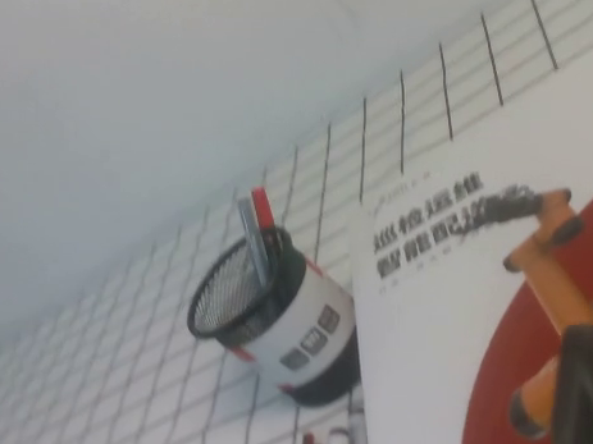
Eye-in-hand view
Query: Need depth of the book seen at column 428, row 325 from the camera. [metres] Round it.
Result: 0.39 m
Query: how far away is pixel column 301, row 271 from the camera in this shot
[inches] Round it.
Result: 19 in
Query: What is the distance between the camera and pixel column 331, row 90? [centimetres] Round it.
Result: 82 cm
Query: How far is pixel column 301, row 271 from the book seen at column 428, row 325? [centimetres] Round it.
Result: 12 cm
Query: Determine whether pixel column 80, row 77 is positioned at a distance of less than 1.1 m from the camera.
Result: yes
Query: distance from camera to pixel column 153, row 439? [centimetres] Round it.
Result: 65 cm
